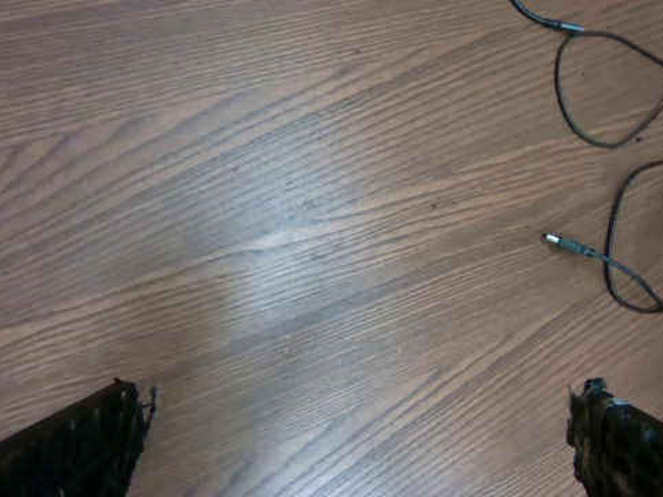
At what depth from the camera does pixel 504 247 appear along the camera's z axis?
16.50 inches

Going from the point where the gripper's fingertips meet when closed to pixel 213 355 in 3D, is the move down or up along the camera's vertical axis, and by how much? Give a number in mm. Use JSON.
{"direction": "down", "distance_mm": 50}

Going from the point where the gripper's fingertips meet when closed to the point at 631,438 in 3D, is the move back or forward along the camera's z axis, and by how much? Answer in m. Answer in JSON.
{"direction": "back", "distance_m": 0.022}

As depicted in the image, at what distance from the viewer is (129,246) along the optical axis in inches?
13.91

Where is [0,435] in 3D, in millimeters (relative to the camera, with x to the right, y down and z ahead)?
(-230, 131, 328)

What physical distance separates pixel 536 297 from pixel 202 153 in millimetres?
331

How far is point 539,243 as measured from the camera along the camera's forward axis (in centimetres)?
42.7

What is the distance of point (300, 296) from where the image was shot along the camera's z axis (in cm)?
37.7

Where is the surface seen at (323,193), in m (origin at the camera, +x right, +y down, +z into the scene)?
(-0.006, -0.047, 0.387)

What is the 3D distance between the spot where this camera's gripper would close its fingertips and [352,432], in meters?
0.31

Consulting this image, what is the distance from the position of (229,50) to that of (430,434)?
0.37m

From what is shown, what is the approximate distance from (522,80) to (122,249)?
1.306ft

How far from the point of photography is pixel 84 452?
0.08m

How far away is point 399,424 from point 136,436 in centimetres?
32.8

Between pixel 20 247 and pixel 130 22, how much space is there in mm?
192

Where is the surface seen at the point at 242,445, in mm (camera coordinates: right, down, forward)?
(-70, 156, 360)

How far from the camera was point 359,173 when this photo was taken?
394 mm

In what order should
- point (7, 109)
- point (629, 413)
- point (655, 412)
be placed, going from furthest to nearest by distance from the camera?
point (655, 412), point (7, 109), point (629, 413)

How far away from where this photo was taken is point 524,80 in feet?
1.43

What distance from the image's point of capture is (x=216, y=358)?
0.36 m

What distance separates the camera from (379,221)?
395 mm

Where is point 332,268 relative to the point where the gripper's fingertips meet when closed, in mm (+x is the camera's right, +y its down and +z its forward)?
(-5, -17, 289)

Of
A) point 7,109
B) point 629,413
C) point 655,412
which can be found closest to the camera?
point 629,413

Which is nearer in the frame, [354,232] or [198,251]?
[198,251]

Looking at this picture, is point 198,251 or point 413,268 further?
point 413,268
